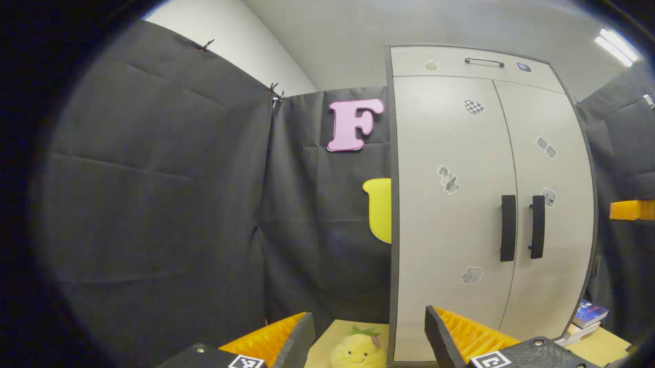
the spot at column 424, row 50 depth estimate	478mm
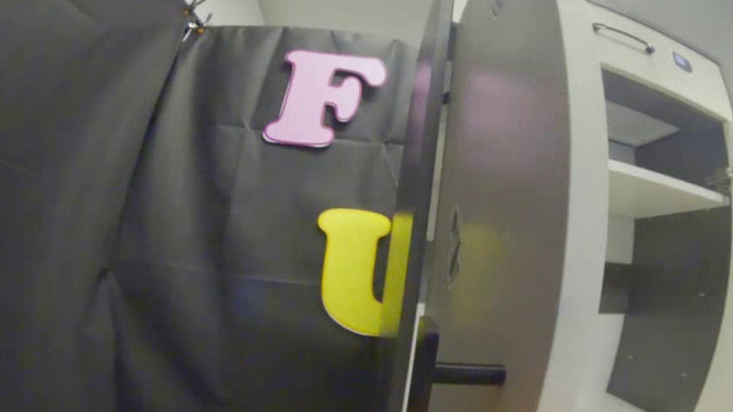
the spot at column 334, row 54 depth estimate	838mm
